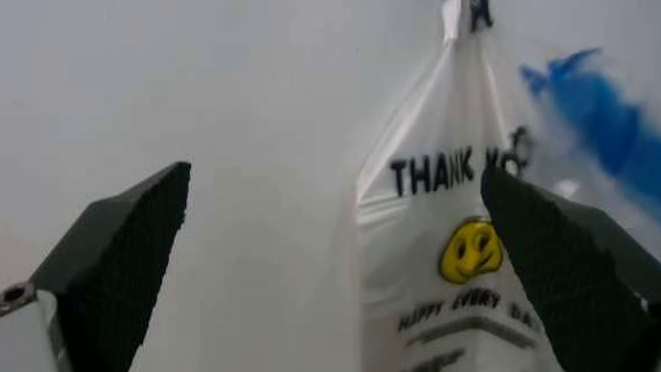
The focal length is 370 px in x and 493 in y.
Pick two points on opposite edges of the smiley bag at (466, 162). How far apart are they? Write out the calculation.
Actual size ~ 20.0 cm
Edges: (363, 166), (535, 161)
Size in pixels = sqrt((535 - 363)**2 + (166 - 161)**2) = 172 px
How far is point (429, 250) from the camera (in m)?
0.445
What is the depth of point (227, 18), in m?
0.414
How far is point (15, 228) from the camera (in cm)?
40.5
